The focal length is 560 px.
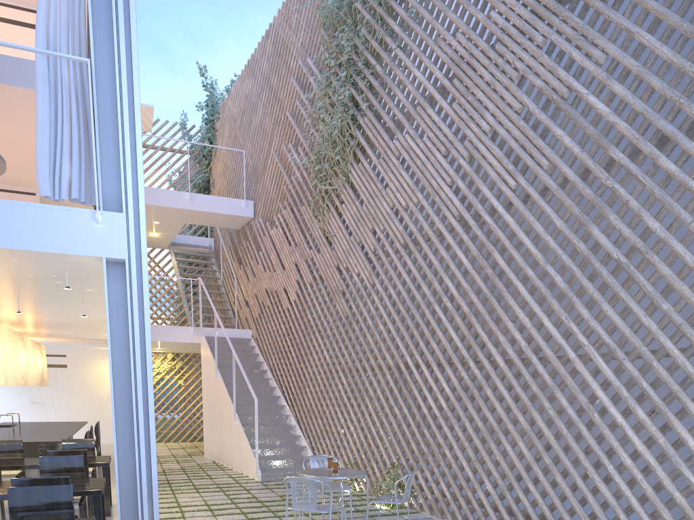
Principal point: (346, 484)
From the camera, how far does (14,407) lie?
6.95 metres

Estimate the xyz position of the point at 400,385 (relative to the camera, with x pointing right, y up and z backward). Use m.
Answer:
(0.35, 0.63, -3.59)

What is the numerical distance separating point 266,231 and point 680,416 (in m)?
4.64

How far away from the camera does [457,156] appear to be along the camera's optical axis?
9.72 ft

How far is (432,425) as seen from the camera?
131 inches

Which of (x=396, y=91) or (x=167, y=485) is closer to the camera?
(x=396, y=91)

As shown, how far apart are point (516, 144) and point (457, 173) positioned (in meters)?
0.53

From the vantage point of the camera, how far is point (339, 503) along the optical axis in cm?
335

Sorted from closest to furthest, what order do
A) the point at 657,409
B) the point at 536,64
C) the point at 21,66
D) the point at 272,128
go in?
the point at 657,409, the point at 536,64, the point at 21,66, the point at 272,128

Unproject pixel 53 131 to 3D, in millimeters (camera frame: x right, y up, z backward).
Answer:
(-1099, 1322, -2091)

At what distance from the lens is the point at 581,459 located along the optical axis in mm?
2392

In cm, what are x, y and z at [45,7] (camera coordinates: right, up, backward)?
(-108, 172, -201)

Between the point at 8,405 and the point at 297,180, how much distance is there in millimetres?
4593

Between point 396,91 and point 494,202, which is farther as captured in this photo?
point 396,91

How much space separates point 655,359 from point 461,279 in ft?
4.07

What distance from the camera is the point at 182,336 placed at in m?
5.88

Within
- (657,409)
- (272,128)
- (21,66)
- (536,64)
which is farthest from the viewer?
(272,128)

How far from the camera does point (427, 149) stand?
3.19 m

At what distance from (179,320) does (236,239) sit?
5.55 ft

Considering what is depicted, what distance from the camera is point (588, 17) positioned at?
3652 millimetres

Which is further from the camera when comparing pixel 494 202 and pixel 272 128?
pixel 272 128

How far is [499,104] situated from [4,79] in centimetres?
297

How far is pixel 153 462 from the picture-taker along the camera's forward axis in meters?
2.28
